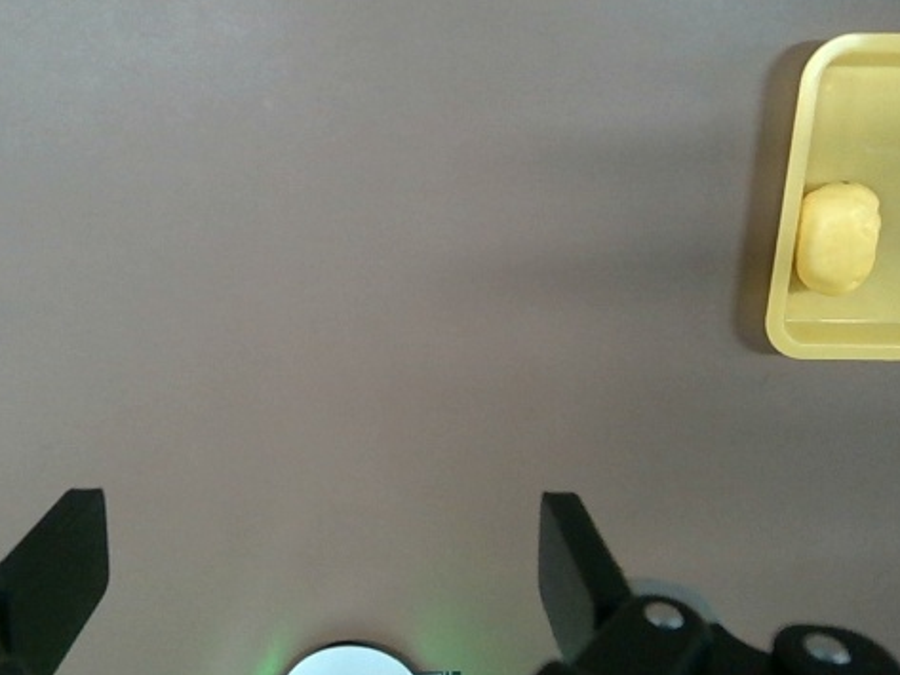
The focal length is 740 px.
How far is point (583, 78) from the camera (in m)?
0.585
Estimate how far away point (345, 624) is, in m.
0.709
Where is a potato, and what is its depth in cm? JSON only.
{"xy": [838, 236], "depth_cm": 57.3}
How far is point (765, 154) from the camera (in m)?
0.595
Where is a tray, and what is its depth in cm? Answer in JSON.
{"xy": [899, 103], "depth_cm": 58.6}
